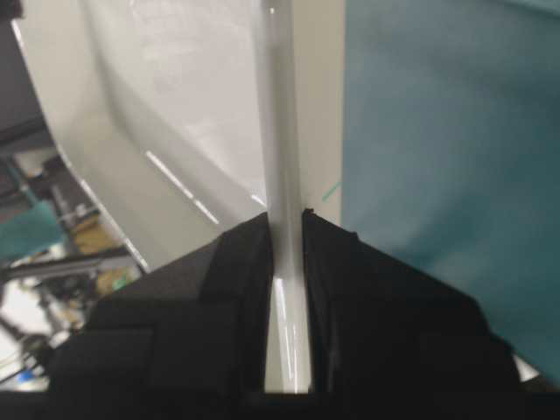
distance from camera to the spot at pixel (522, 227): 41.0 centimeters
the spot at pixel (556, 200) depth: 37.6 centimeters
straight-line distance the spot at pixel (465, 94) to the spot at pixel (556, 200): 9.4 centimeters
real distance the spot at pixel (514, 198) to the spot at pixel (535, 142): 5.0 centimeters
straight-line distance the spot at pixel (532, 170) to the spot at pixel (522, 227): 4.9 centimeters
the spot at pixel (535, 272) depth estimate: 42.0 centimeters
